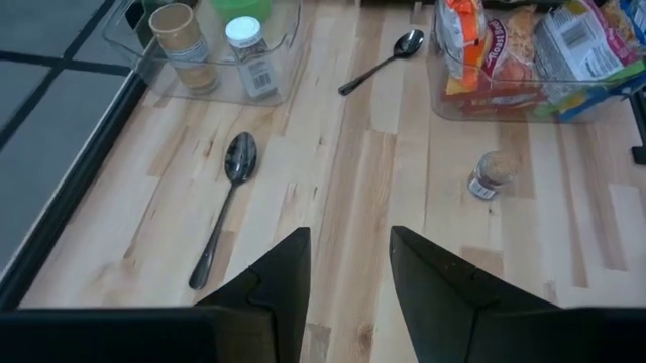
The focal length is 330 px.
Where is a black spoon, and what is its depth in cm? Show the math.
Location: (226, 206)
Edges: (203, 288), (249, 133)
Span in pixels = sqrt((249 - 203)^2 + (288 - 133)^2) = 162 px
Real span ≈ 19.9 cm
Depth = focal length * real span / span in pixels = 330 * 19.9 / 162 = 40.5 cm
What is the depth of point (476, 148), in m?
0.438
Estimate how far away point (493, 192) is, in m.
0.386
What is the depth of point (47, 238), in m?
0.401
